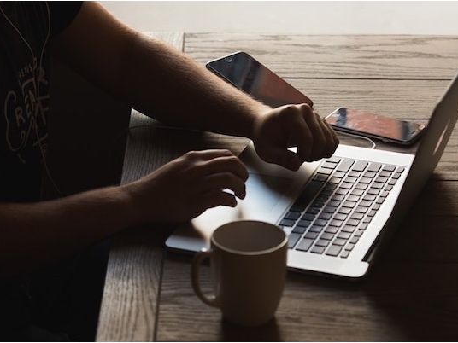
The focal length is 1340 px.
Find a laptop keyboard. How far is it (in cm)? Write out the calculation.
Pixel: (338, 205)
Endpoints: (289, 248), (392, 165)
Size in pixels = √((392 - 289)² + (248 - 165)²) = 132 px
Physical size ≈ 14.1 cm
Depth = focal length · physical size / size in pixels = 1340 · 14.1 / 132 = 143.1 cm
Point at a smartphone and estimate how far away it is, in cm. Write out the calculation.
Pixel: (256, 80)
Endpoints: (211, 61), (312, 105)
Size in pixels = √((312 - 211)² + (105 - 61)²) = 110 px
Physical size ≈ 14.2 cm
Depth = focal length · physical size / size in pixels = 1340 · 14.2 / 110 = 173.0 cm
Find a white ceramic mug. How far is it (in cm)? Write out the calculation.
Pixel: (245, 270)
Endpoints: (239, 323), (250, 220)
Size in pixels = √((250 - 239)² + (323 - 220)²) = 104 px
Physical size ≈ 9.3 cm
Depth = focal length · physical size / size in pixels = 1340 · 9.3 / 104 = 119.8 cm
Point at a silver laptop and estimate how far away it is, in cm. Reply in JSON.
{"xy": [340, 191], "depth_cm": 146.2}
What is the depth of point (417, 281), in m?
1.295
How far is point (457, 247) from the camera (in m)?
1.359
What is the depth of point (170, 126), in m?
1.641
